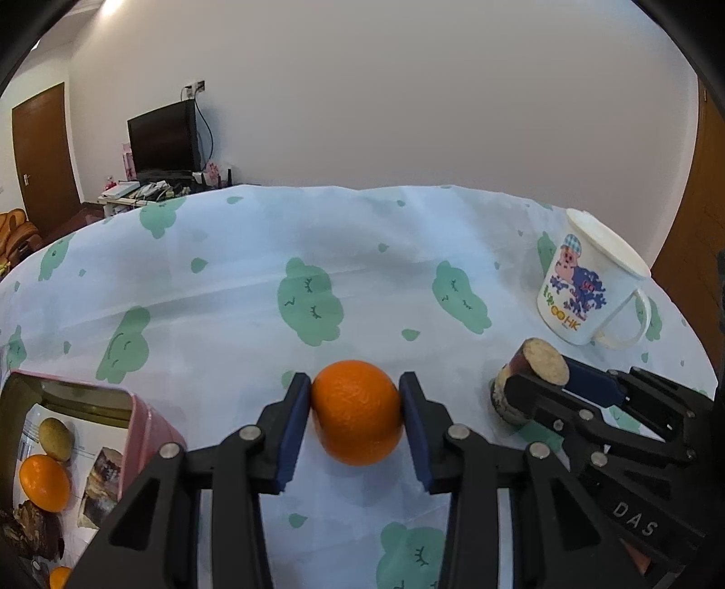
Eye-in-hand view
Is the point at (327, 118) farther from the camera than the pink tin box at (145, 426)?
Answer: yes
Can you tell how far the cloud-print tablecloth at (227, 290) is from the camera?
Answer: 183 mm
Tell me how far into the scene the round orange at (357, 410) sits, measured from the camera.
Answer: 97 mm
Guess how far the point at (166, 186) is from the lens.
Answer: 1209 mm
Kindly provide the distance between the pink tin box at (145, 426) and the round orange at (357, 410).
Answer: 88 mm
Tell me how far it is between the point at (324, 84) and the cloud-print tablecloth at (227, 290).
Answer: 1166 mm
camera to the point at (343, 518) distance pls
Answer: 101 mm
